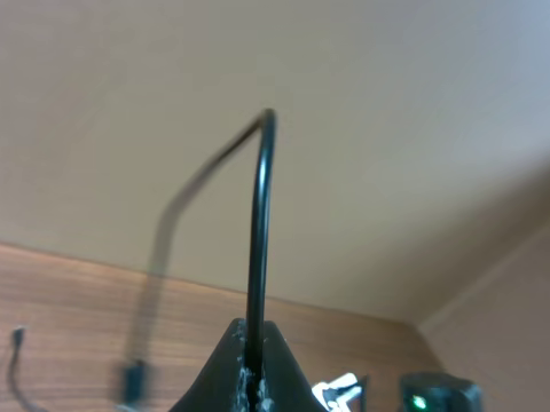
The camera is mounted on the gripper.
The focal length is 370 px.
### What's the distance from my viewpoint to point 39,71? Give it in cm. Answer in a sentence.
The distance from the camera to point 39,71 is 41.8 centimetres.

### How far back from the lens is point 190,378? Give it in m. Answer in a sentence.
Seen from the camera, point 190,378 lies at a depth of 0.562 metres.

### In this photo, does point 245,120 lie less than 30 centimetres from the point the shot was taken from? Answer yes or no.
no

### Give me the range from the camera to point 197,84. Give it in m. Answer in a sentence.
The estimated depth of point 197,84 from the camera is 0.482 metres.

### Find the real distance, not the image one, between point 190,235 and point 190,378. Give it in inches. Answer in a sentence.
Measured point to point, point 190,235 and point 190,378 are 9.1 inches apart.

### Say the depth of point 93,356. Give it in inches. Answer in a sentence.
Point 93,356 lies at roughly 19.7 inches from the camera.

